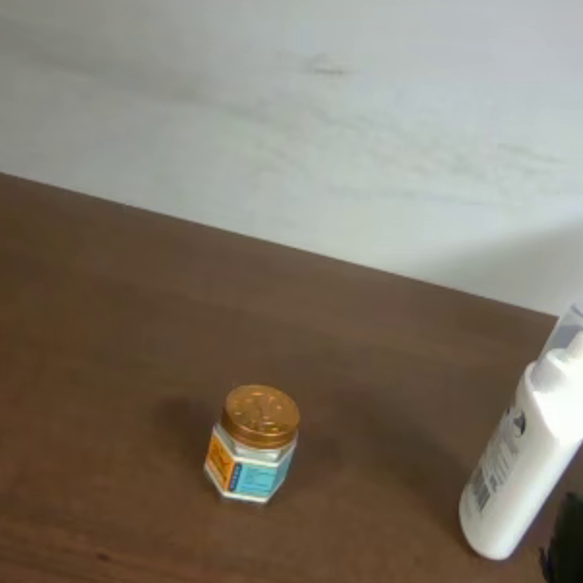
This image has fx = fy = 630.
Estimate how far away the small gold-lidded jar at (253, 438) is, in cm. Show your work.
Real size ≈ 5.7 cm
Edge pixels: (239, 498), (267, 387)
Apparent size = √((267 - 239)² + (498 - 387)²) = 114 px
Distance = focal length · real size / apparent size = 630 · 5.7 / 114 = 31.5 cm
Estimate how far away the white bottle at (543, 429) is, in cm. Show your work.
Real size ≈ 3.3 cm
Edge pixels: (507, 411), (575, 446)
Apparent size = √((575 - 507)² + (446 - 411)²) = 76 px
Distance = focal length · real size / apparent size = 630 · 3.3 / 76 = 27.4 cm
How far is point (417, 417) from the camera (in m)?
0.42
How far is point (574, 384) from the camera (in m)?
0.28
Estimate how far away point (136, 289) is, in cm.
49.6
